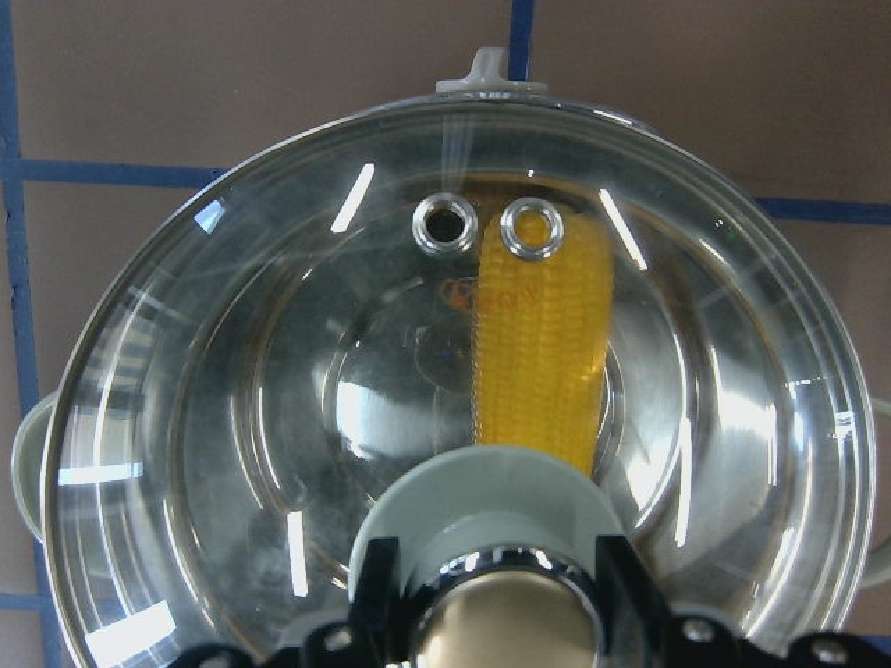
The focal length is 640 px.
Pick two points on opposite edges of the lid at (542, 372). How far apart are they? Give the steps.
True size ≈ 23.1 cm
Opposite edges: (63, 385), (857, 364)
Size in pixels = √((857 − 63)² + (385 − 364)²) = 794 px
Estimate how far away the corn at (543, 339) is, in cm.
23.5
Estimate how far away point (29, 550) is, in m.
0.352
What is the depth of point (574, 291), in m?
0.226
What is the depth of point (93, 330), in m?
0.177
